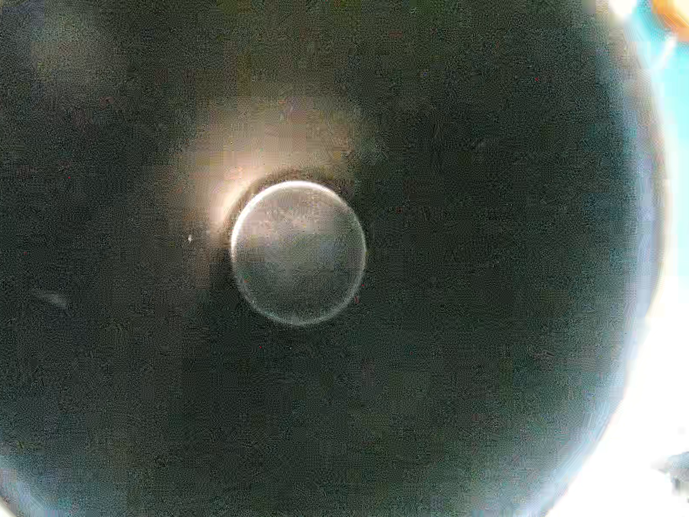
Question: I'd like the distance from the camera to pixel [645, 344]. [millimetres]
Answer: 68

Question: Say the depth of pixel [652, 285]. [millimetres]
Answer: 61

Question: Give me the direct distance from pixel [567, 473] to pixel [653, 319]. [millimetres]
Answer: 35

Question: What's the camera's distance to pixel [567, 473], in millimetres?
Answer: 60

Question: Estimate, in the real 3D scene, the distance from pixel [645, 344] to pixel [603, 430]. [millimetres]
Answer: 23

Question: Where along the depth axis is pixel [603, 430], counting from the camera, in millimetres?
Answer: 57

